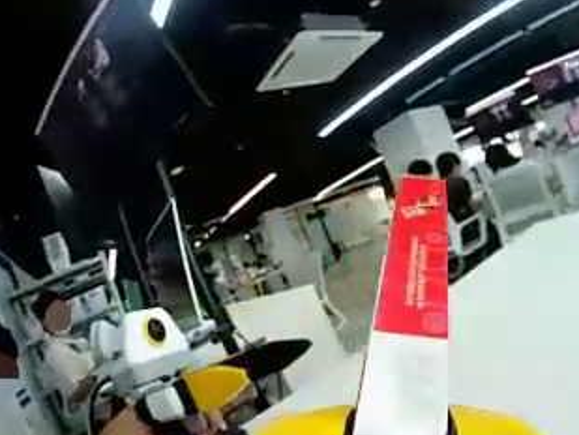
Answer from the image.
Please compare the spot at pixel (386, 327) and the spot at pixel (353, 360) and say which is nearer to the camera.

the spot at pixel (386, 327)

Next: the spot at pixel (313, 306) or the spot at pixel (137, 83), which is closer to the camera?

the spot at pixel (137, 83)

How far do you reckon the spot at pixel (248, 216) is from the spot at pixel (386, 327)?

~506.8 centimeters

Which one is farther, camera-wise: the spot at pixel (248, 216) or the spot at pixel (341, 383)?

the spot at pixel (248, 216)

